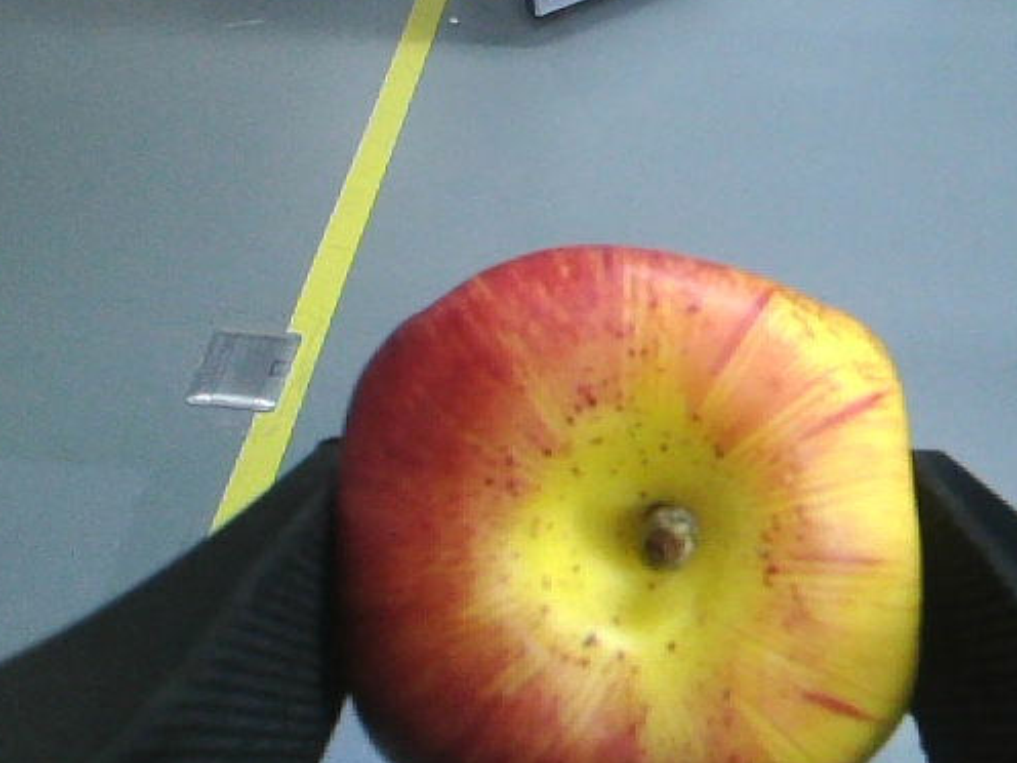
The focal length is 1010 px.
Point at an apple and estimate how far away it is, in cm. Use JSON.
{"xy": [630, 534], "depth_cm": 9.6}
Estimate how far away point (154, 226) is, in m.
1.486
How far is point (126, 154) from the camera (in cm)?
158.0
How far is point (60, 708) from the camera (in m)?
0.072
